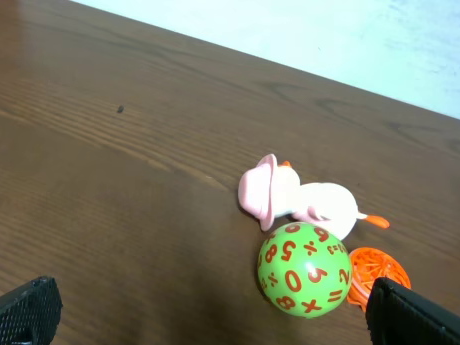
Viewing the camera frame correctly, on which side of the gripper is the pink hat, left or right?
Options: right | left
=> right
Cutting the print down the middle and keeping only the right piece, would you still have most of the white-and-pink toy?
Options: no | yes
=> yes
Which side of the white-and-pink toy would you tap to send it toward the middle of the picture, left or right?
Options: right | left
=> right
